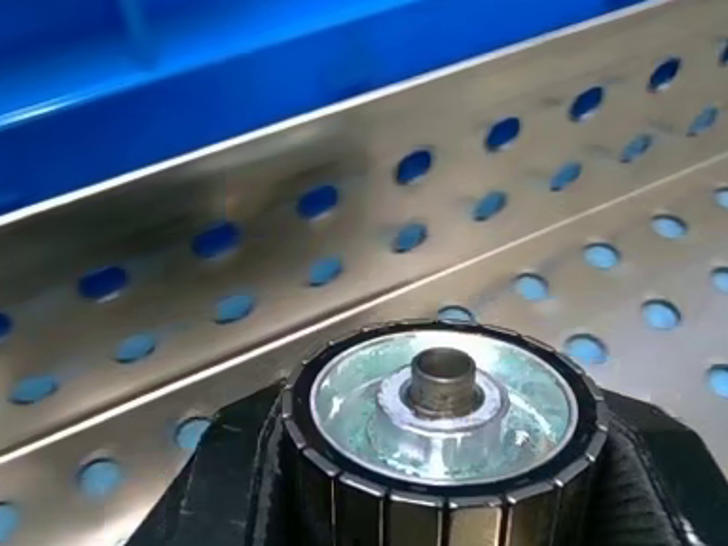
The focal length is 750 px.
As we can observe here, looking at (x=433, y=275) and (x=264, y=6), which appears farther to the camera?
(x=433, y=275)

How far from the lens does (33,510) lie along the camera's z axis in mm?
102

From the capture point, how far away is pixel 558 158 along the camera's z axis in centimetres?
12.6

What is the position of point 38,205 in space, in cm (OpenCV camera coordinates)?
(-3.7, -0.8, 8.5)

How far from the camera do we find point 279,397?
9.0cm

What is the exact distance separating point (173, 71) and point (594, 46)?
0.198ft

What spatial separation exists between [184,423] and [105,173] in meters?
0.039

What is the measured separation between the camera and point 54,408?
0.107 meters

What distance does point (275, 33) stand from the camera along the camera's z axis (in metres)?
0.107

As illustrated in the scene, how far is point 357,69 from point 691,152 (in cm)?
6.9

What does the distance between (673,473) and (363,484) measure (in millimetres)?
30

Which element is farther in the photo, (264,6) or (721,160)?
(721,160)

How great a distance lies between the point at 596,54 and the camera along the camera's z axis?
0.113 m

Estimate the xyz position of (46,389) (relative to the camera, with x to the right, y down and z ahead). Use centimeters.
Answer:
(-4.6, 1.7, 10.4)

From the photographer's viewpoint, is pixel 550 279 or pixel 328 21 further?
pixel 550 279

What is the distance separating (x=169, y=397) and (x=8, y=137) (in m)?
0.045

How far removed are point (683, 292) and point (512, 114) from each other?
0.045m

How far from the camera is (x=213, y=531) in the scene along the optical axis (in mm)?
66

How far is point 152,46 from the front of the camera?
0.332 ft

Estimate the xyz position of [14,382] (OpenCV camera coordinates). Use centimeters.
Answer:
(-4.8, 1.5, 10.1)

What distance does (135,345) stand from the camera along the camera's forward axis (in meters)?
0.107
